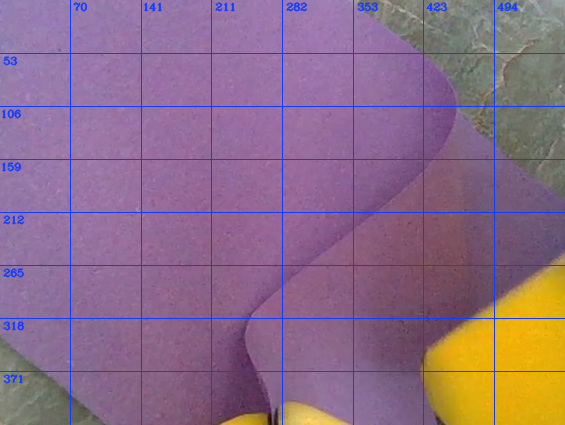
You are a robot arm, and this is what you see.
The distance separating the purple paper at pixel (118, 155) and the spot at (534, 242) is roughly 9 centimeters.
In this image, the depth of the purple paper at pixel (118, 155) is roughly 10 centimeters.
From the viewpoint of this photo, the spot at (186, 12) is 11 centimeters away.
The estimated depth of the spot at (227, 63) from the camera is 11 centimeters.
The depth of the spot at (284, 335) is 10 centimeters.
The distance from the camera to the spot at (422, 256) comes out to 11 centimeters.
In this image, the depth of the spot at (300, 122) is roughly 11 centimeters.
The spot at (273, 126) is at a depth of 11 centimeters.
